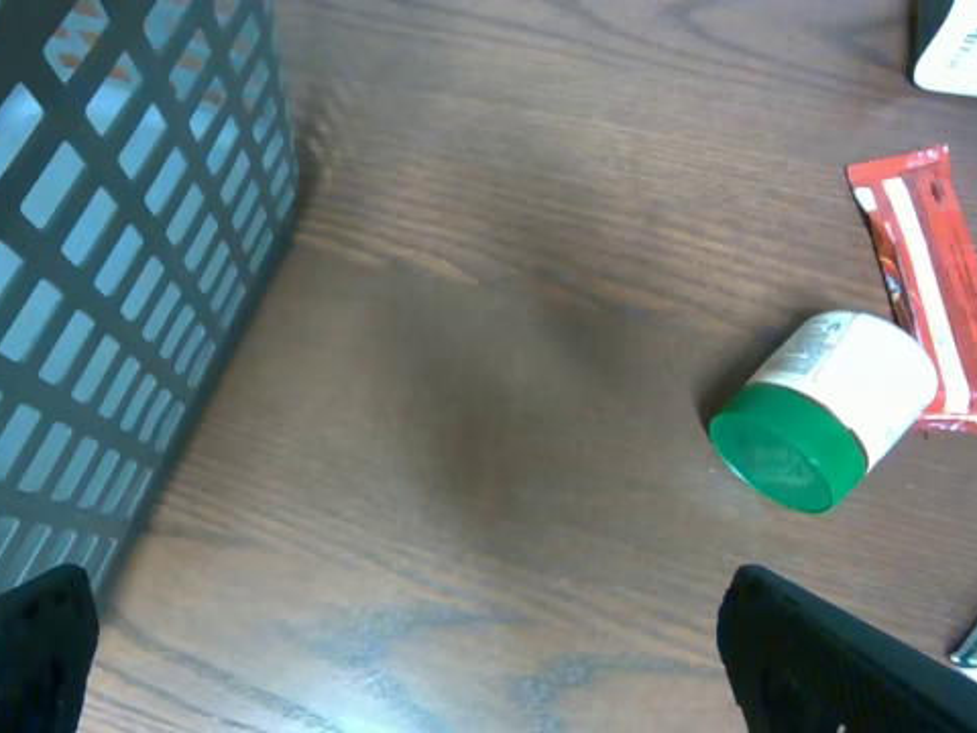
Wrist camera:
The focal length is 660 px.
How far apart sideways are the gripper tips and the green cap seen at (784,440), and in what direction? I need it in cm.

17.4 centimetres to the right

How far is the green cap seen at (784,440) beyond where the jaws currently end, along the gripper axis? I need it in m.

roughly 0.183 metres

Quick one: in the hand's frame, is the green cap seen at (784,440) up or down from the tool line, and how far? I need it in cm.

8.9 centimetres down

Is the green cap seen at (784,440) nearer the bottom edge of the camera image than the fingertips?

no

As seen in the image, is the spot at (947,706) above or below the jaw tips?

below

